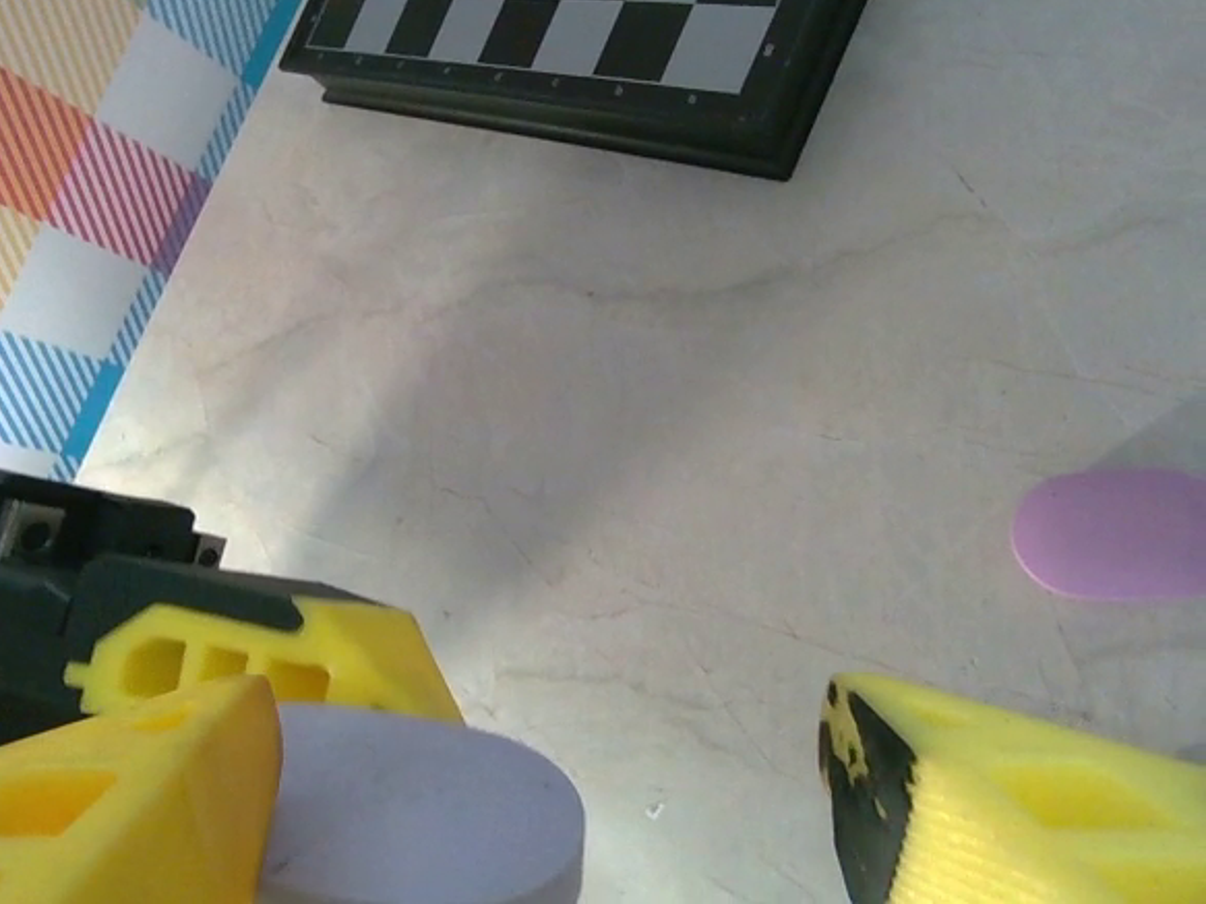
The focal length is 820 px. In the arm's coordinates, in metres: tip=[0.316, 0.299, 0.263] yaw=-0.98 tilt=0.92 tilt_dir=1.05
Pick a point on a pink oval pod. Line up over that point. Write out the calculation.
Pink oval pod: at (1103, 532)
Going straight down, the gripper lands at: (890, 700)
Offset right in the picture ≈ 0.074 m
Offset up in the picture ≈ 0.049 m
Picture right, in the arm's axes = (cos(yaw), sin(yaw)) = (cos(-0.98), sin(-0.98)) = (0.557, -0.830)
Picture up, in the arm's axes = (-sin(yaw), cos(yaw)) = (0.830, 0.557)
Move = offset right × picture right + offset up × picture up = 0.074 × (0.557, -0.830) + 0.049 × (0.830, 0.557) = (0.082, -0.034) m
Target = tip + move = (0.316, 0.299) + (0.082, -0.034) = (0.398, 0.265) m
Length of the move = √(0.082² + (-0.034)²) = 0.089 m
Lined up already (within 0.02 m)? 0.089 ≥ 0.02, so no
